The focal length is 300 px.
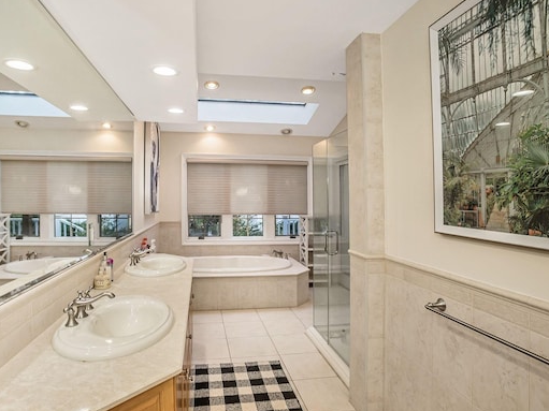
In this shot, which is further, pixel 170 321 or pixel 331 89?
pixel 331 89

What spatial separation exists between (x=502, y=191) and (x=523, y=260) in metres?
0.26

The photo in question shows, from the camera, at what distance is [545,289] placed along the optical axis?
3.57 feet

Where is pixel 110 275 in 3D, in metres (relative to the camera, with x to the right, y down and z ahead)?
(-1.17, 0.50, 2.02)

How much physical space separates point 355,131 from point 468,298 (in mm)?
1171

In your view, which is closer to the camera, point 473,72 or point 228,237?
point 473,72

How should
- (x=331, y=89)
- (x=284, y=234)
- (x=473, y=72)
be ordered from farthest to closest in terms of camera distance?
(x=284, y=234) → (x=331, y=89) → (x=473, y=72)

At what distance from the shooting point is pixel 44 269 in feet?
4.33

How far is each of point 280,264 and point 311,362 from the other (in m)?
1.85

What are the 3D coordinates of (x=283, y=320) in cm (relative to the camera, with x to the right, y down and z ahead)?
(9, 139, 359)

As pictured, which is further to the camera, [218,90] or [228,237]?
[228,237]

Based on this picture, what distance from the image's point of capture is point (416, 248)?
1.70m

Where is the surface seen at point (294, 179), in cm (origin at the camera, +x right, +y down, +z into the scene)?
(31, -42, 484)

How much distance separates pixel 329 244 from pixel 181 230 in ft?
8.07

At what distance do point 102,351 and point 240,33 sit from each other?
187 centimetres

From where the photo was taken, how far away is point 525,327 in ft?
3.80

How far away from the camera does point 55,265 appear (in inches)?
56.1

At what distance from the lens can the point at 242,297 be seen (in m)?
3.90

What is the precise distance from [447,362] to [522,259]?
0.65 meters

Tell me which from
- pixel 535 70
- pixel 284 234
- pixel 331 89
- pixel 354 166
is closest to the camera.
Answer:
pixel 535 70

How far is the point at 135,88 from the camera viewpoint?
2.16m

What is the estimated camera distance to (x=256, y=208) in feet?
15.4

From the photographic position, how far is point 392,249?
1.89 m
